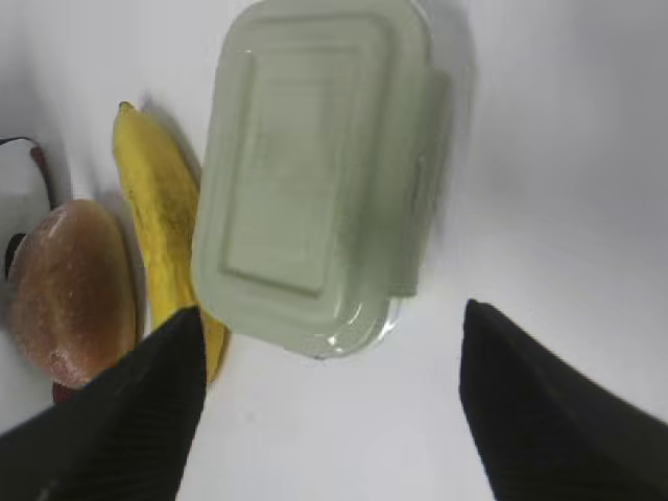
Question: Figure out the distance from the fingertips to the lunch box @ (312, 167). (in centimeters) Roughly is fine.
Answer: about 9cm

Question: Is the gripper's aim off the banana @ (162, 209) by no more than 4cm? Answer yes or no.
Answer: no

Question: Say whether the bread @ (73, 287) is less than 49cm from the pincer tips. Answer yes or no.
Answer: yes

Question: how much further does the gripper need to advance to be level with the banana @ (162, 209)
(in centimeters) Roughly is fine.
Answer: about 16cm

